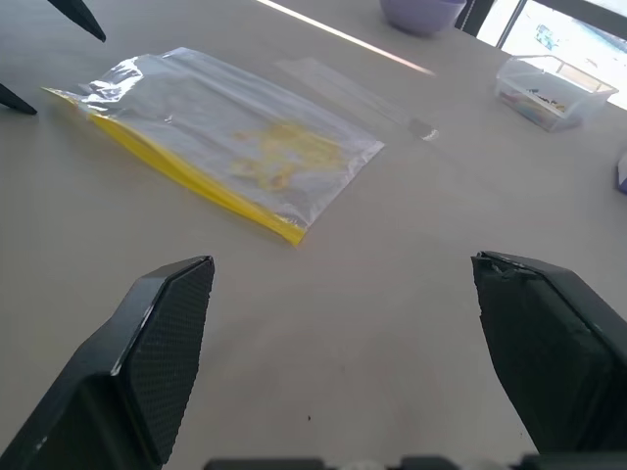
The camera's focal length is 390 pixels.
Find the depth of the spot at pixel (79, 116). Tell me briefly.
The distance from the camera to the spot at pixel (79, 116) is 0.262 m.
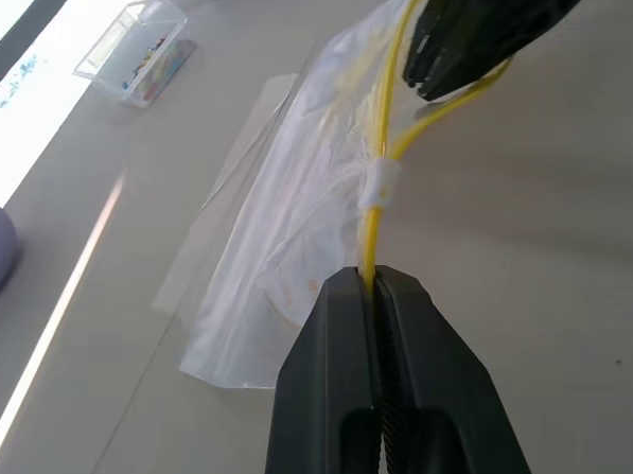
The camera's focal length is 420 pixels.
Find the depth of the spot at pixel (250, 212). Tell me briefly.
The distance from the camera to the spot at pixel (250, 212) is 0.240 m.
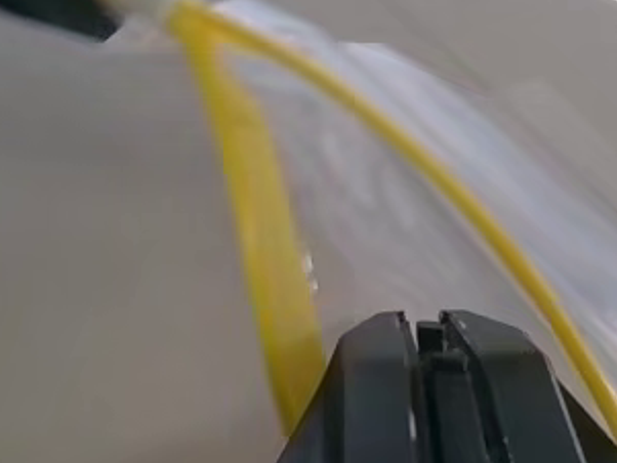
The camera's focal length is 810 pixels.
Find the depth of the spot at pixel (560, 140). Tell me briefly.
The distance from the camera to the spot at pixel (560, 140) is 0.235 m.
